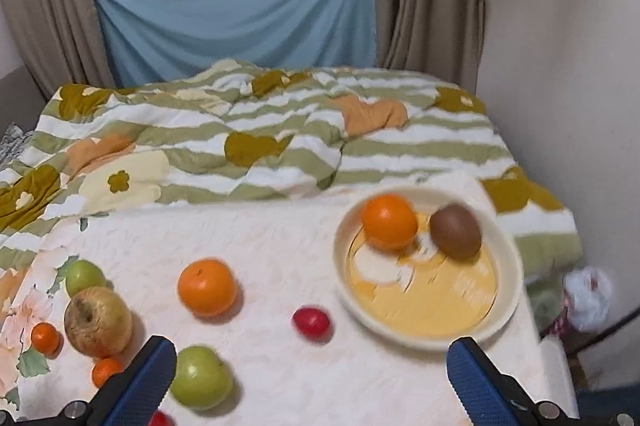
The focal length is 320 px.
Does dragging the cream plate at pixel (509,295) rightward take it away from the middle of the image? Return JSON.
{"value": "yes"}
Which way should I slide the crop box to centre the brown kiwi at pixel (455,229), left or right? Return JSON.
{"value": "right"}
